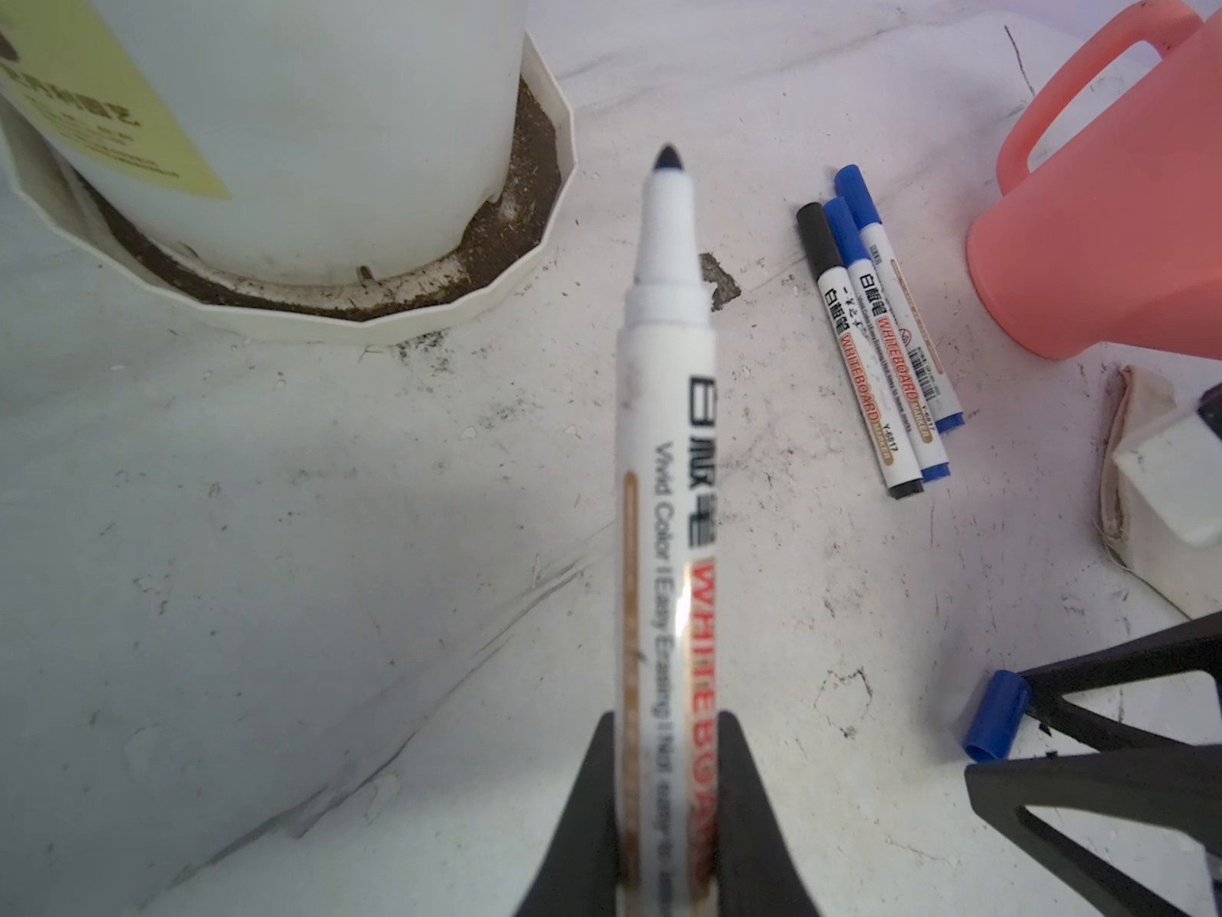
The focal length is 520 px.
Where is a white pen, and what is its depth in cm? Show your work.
Pixel: (667, 338)
Edge pixels: (619, 531), (714, 531)
Apparent size = 714 − 619 = 95 px
True size ≈ 1.2 cm
Distance = focal length × true size / apparent size = 520 × 1.2 / 95 = 6.6 cm
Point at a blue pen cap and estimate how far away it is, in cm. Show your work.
Pixel: (850, 186)
Edge pixels: (842, 168), (867, 225)
Apparent size = √((867 − 842)² + (225 − 168)²) = 62 px
True size ≈ 3.2 cm
Distance = focal length × true size / apparent size = 520 × 3.2 / 62 = 26.8 cm
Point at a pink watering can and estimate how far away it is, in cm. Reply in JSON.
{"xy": [1120, 246], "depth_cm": 23.5}
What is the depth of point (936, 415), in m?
0.240
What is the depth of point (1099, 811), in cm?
13.9
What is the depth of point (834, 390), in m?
0.234
